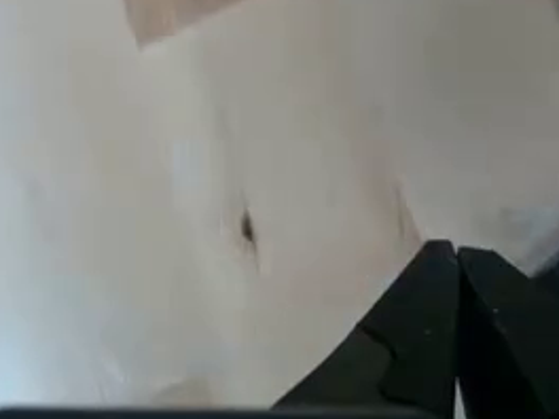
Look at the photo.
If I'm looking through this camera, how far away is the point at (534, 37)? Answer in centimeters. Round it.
~13 centimeters

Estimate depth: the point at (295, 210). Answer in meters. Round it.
~0.14 meters

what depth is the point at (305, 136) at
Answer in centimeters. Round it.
~14 centimeters

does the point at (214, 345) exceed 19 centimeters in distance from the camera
nope

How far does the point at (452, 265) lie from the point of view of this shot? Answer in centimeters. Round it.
~9 centimeters

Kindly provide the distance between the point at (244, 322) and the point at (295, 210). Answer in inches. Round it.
~1 inch

